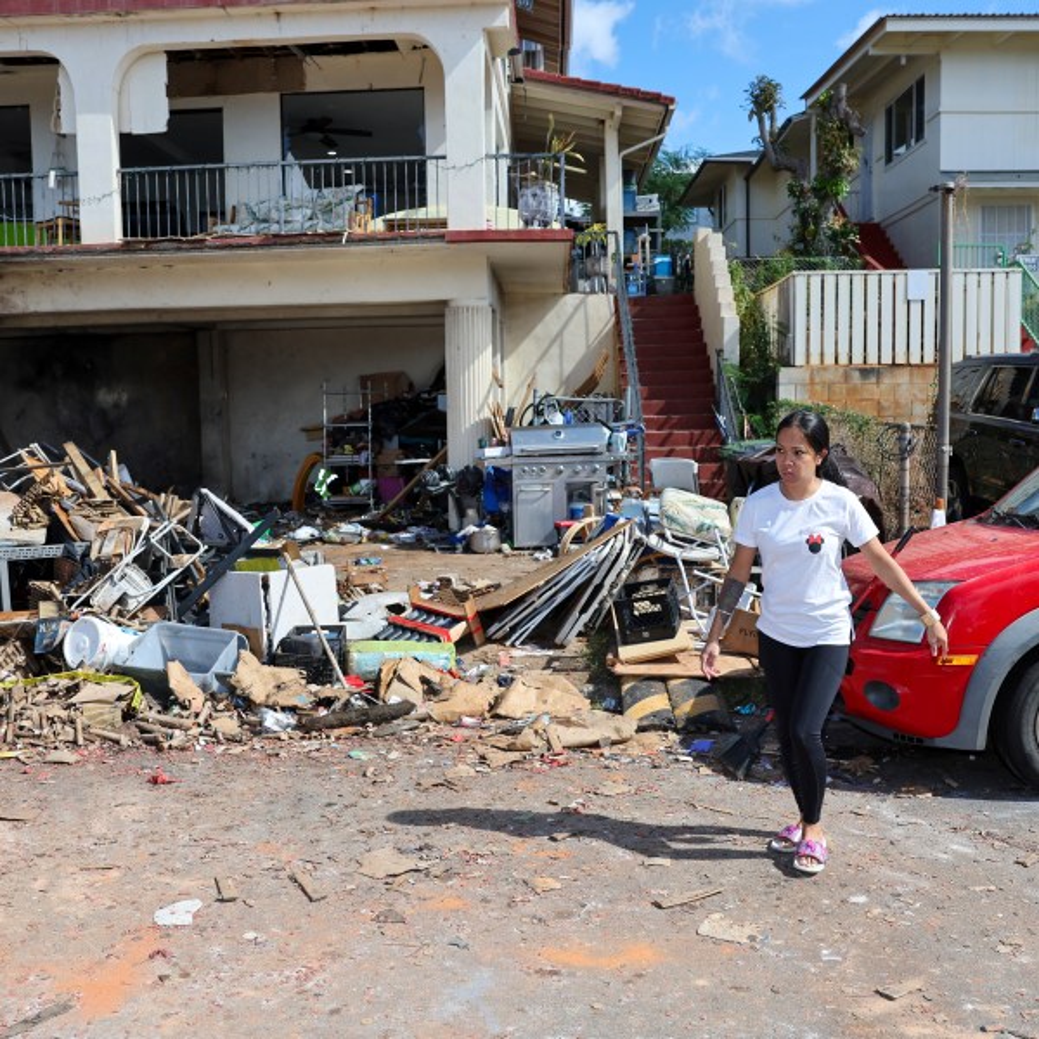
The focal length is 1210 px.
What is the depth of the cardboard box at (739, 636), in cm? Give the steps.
Edges: (739, 609), (739, 655)
Actual size ≈ 29.5 cm
Apparent size = 655 - 609 = 46 px
Depth = focal length · actual size / apparent size = 1210 · 29.5 / 46 = 776.0 cm
